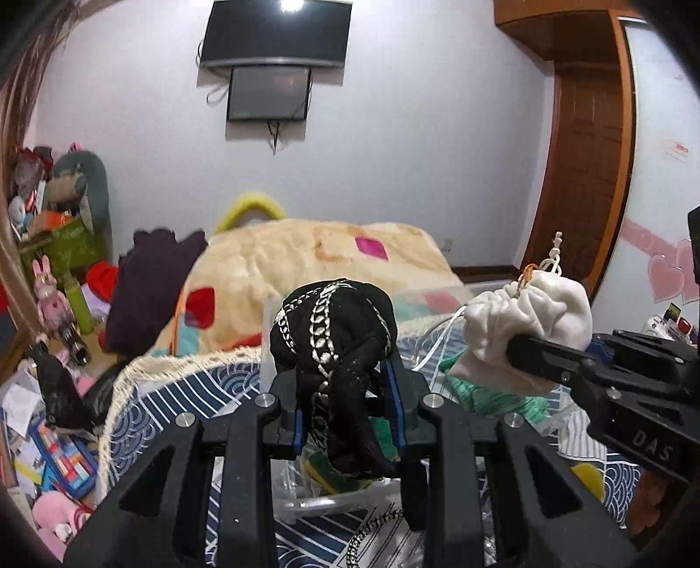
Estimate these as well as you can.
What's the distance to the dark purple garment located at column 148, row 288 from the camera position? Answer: Approx. 47.1 centimeters.
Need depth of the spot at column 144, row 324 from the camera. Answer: Approx. 43.6 centimeters.
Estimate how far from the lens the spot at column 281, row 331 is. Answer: Approx. 11.4 centimeters.
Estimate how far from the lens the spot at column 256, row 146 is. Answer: Approx. 117.6 centimeters.
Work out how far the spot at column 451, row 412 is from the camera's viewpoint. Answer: Approx. 7.0 centimeters.
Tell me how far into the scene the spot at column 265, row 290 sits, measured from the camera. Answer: Approx. 53.3 centimeters.
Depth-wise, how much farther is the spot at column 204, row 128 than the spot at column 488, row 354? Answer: Approx. 91.1 centimeters.
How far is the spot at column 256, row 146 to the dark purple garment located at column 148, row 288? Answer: Approx. 99.5 centimeters.
